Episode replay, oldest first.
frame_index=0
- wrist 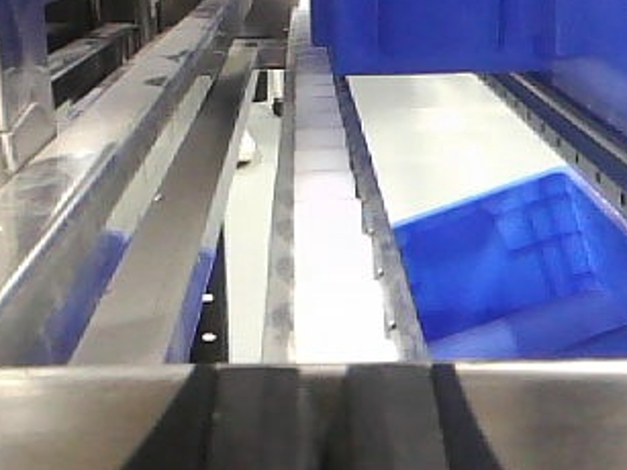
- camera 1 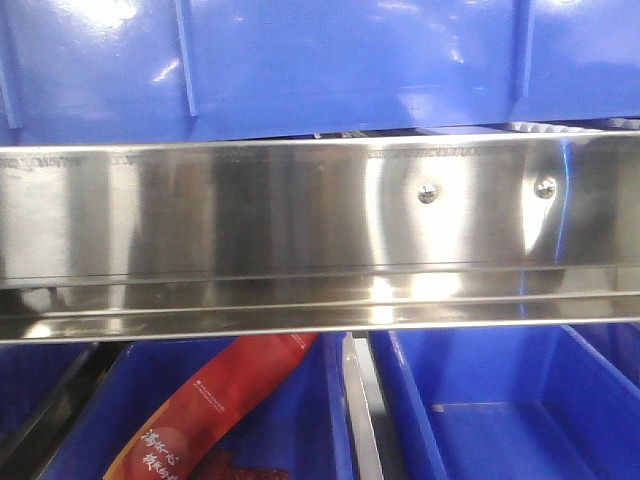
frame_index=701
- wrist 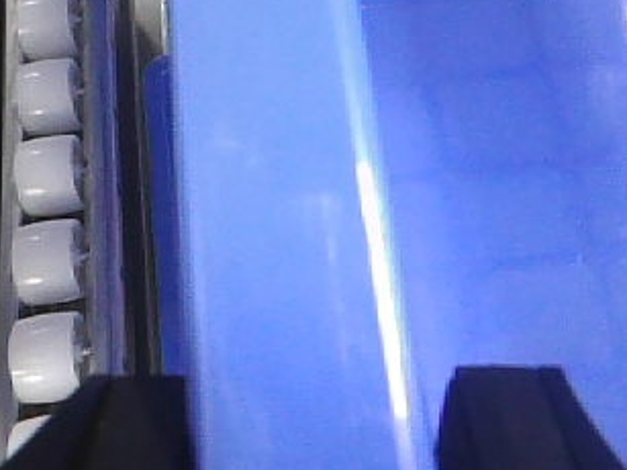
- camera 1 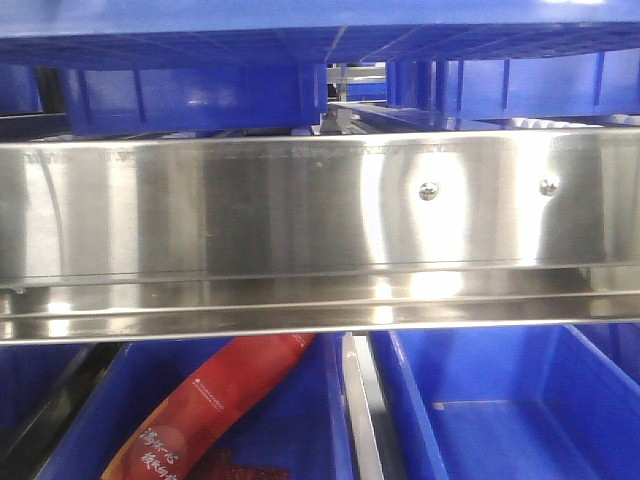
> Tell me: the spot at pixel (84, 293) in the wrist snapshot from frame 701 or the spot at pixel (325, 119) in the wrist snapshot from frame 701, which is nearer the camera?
the spot at pixel (325, 119) in the wrist snapshot from frame 701
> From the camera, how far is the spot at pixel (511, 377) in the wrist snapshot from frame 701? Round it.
11 cm
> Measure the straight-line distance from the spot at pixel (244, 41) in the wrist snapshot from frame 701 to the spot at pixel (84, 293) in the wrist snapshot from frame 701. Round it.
28 cm
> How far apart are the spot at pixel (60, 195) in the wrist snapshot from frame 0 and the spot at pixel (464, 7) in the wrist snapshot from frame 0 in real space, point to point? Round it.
36 cm
